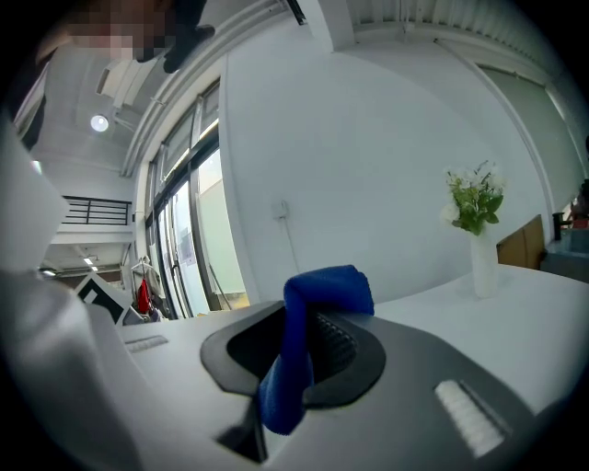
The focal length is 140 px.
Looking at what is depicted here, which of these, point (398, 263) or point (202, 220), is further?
point (202, 220)

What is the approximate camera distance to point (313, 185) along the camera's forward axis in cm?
66.1

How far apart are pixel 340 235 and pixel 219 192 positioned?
1.36 m

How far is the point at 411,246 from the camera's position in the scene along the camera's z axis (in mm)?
503

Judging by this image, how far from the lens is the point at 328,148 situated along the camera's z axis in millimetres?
626

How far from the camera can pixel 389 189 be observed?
20.96 inches

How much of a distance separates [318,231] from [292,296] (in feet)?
1.89

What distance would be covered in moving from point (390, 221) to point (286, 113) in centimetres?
84.8

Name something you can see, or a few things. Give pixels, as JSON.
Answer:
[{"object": "white vase", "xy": [479, 250]}, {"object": "cloth", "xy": [294, 342]}]

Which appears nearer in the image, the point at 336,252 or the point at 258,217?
the point at 336,252

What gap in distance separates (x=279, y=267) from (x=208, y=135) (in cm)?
181.5

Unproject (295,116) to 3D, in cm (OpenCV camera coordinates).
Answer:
(-0.9, -70.0, 68.3)

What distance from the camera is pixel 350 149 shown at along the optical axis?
58.7 cm

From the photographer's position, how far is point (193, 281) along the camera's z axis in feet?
5.12

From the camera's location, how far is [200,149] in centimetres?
139.3

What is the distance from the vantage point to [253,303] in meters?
0.77

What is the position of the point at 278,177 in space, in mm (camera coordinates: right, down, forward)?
(-104, -316, 731)

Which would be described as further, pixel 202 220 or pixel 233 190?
pixel 202 220
